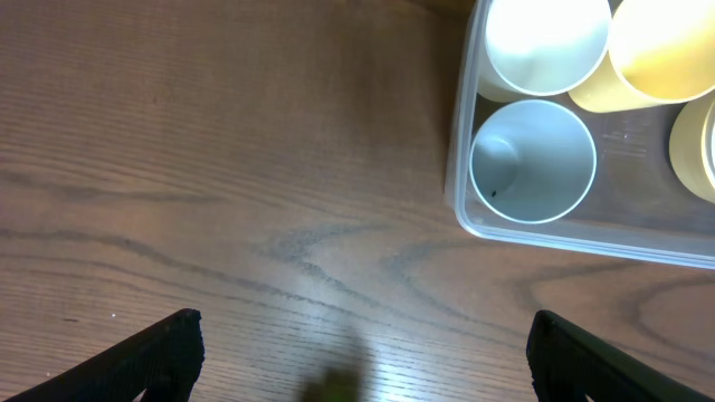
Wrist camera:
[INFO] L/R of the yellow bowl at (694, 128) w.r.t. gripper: Right
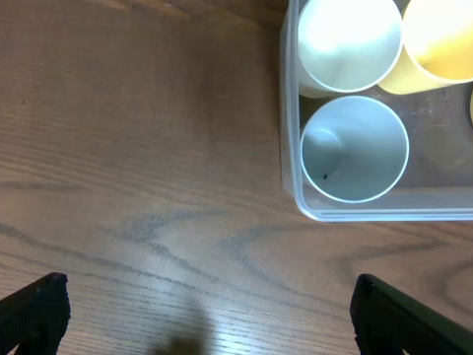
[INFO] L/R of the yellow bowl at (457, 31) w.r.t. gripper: Right
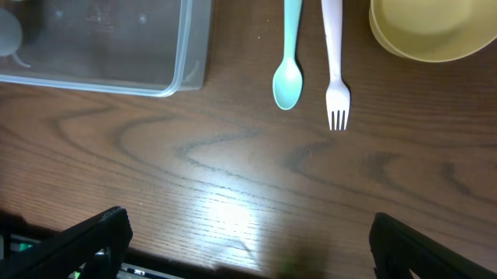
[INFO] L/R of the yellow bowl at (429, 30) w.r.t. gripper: Right
